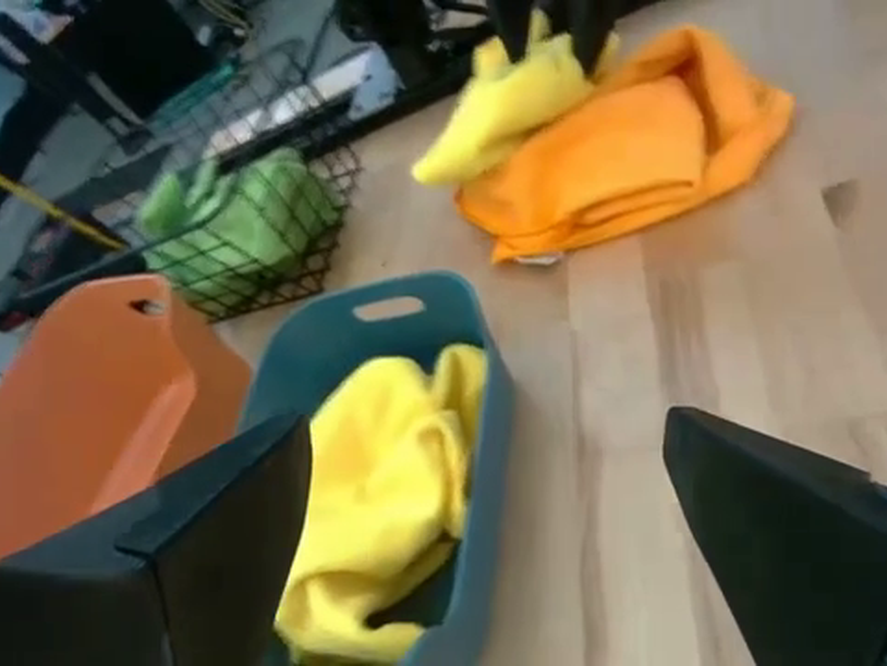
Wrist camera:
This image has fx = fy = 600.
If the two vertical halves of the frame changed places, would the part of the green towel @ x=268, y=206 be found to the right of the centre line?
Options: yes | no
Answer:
yes
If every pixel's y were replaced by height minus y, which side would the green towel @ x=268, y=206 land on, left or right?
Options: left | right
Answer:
left
